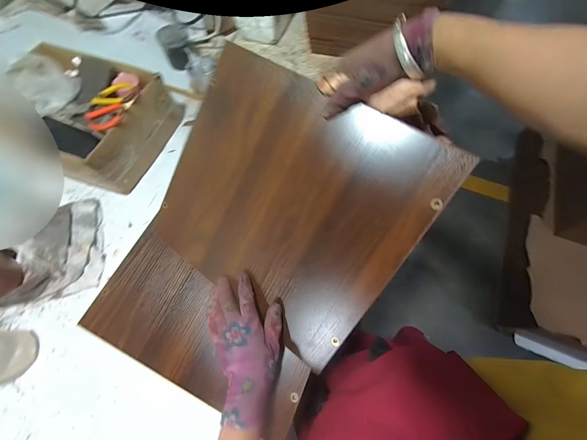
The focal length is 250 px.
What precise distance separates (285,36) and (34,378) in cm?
103.2

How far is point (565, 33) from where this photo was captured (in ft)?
0.57

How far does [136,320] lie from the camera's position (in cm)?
41.5

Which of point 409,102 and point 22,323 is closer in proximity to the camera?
point 409,102

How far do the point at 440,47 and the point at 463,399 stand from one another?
0.31 metres

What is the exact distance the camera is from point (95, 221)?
52.4 centimetres

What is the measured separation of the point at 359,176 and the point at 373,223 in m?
0.06

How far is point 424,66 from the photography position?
0.26 metres

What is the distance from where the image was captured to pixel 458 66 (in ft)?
0.78

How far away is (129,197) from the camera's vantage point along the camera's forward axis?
1.823 ft

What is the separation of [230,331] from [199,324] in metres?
0.08

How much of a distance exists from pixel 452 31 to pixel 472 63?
35 mm

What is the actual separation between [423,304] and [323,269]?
3.791ft

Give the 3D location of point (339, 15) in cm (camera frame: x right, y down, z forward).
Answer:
(12.0, -53.7, 65.2)

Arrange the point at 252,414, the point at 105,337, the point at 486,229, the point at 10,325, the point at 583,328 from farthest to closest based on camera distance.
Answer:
the point at 486,229 > the point at 583,328 > the point at 10,325 > the point at 105,337 > the point at 252,414

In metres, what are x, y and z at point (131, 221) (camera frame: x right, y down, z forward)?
(-0.346, 0.002, 0.533)

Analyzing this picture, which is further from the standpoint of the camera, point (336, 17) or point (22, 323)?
point (336, 17)

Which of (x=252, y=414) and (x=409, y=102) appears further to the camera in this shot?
(x=252, y=414)

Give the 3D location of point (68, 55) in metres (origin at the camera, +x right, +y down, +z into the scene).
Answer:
(-0.524, -0.382, 0.578)

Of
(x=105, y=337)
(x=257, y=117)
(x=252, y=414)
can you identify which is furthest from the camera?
(x=105, y=337)

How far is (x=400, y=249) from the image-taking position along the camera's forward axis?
0.30 meters

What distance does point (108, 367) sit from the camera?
0.42 meters

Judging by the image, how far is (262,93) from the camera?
1.170ft
